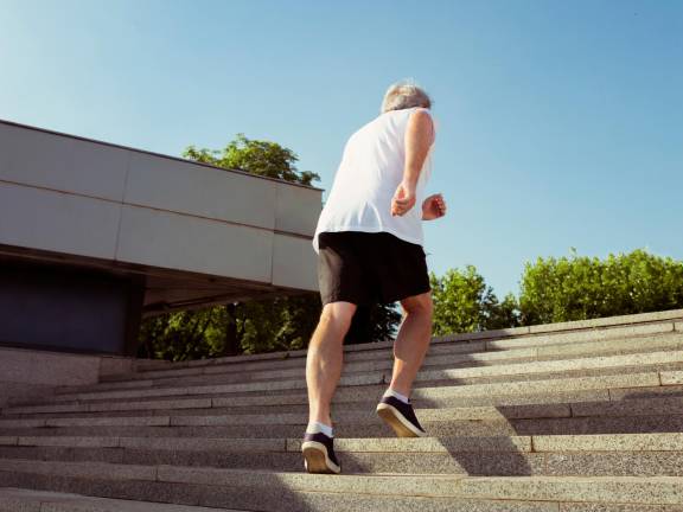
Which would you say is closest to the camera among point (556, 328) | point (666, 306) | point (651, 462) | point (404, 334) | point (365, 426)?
point (651, 462)

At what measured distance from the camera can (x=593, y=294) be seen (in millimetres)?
32275

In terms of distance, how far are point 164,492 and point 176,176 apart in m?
8.85

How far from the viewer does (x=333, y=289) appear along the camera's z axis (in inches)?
111

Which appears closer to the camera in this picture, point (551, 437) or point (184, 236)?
point (551, 437)

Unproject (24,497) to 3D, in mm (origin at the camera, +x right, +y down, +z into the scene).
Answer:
(-1626, 1237, 3315)

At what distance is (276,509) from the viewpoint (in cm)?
270

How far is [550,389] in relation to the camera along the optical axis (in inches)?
152

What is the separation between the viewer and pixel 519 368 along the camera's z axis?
466 cm

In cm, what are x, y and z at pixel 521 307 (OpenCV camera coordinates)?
(947, 272, 3417)

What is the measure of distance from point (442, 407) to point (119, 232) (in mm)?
7938

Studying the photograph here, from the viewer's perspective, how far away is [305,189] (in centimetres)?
1281

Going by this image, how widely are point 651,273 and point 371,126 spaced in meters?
32.3

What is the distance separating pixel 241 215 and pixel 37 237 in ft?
11.2

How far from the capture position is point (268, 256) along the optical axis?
11919mm

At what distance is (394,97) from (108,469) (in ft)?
8.68

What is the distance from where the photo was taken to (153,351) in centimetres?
2441

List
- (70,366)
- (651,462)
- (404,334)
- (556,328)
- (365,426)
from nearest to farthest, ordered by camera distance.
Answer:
(651,462)
(404,334)
(365,426)
(556,328)
(70,366)

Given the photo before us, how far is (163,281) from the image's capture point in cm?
1204

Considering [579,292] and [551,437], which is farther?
[579,292]

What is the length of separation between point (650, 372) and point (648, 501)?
1.97 metres

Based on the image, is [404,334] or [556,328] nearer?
[404,334]

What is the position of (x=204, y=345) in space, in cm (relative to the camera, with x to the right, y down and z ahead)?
(-512, 334, 2418)
